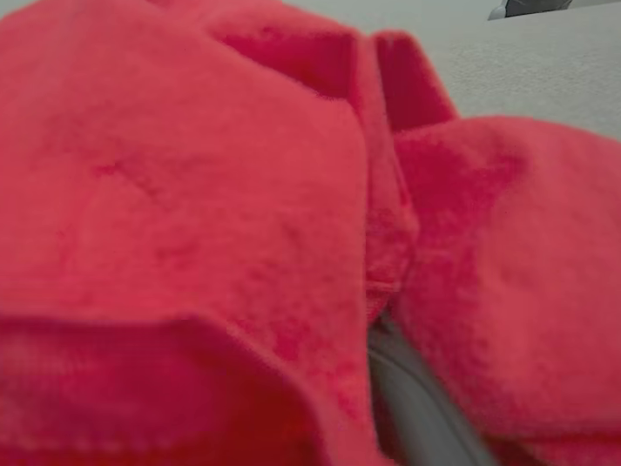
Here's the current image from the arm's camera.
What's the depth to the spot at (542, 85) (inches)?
12.0 inches
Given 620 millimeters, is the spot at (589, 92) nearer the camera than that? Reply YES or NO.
YES
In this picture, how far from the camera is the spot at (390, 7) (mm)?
798 millimeters
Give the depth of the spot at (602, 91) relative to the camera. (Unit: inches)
11.9 inches
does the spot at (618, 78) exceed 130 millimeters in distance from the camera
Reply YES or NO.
YES
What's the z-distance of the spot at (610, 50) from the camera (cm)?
36.2 centimeters
